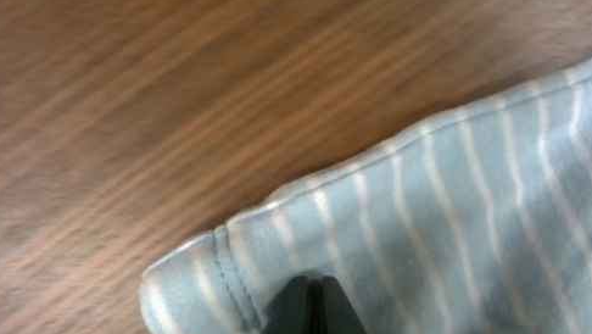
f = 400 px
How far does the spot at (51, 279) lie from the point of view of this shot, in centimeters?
10.3 cm
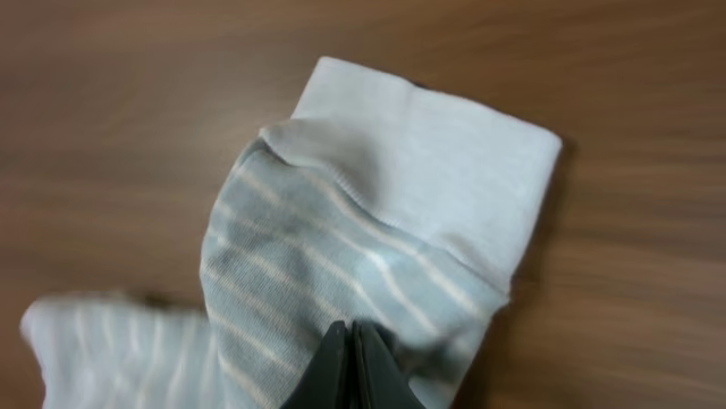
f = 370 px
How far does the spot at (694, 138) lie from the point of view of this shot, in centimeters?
7.6 cm
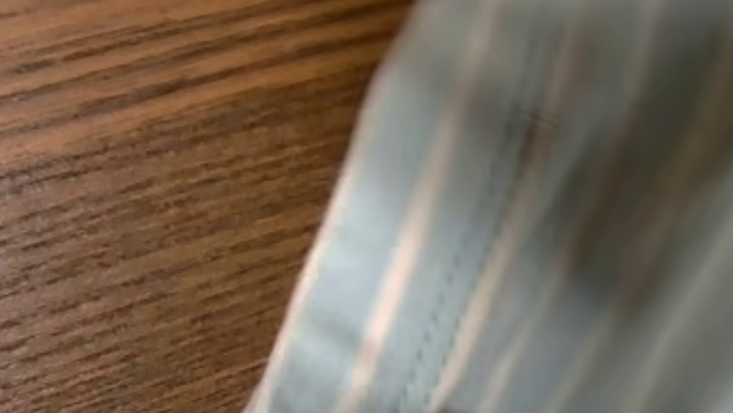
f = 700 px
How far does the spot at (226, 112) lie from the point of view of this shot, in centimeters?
8.8 cm
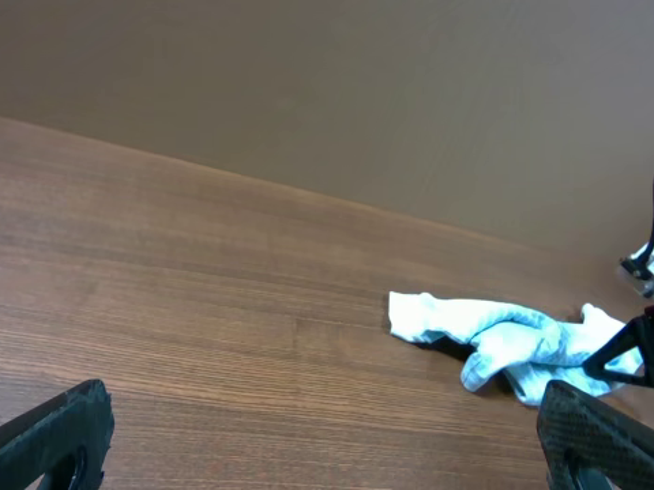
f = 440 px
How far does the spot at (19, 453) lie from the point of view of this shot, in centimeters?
6.8 cm
